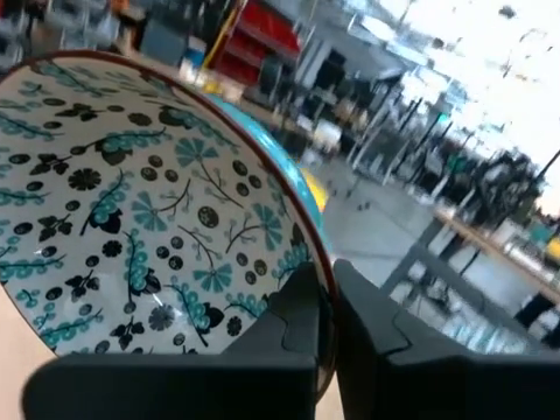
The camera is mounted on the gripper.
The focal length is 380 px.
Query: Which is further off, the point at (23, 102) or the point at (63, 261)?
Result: The point at (63, 261).
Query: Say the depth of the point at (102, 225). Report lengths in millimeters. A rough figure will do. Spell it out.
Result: One hundred sixty-six millimetres.
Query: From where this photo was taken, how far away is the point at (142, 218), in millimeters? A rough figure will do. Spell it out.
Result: One hundred sixty-seven millimetres.
